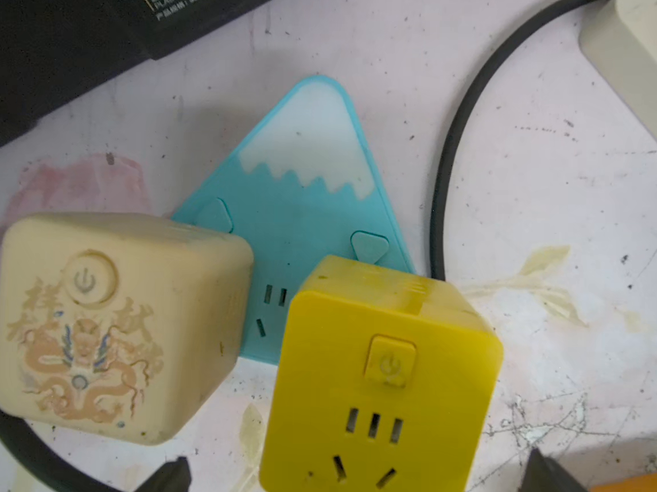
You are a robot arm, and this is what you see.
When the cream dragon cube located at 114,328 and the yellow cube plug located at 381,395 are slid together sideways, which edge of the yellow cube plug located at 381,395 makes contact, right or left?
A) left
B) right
A

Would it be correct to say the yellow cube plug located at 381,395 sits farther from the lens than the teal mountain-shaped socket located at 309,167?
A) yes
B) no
B

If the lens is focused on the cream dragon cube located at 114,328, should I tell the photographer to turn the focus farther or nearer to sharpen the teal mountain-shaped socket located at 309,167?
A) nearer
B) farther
B

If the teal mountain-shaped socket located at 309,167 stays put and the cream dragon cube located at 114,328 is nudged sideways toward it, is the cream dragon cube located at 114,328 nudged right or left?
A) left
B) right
B

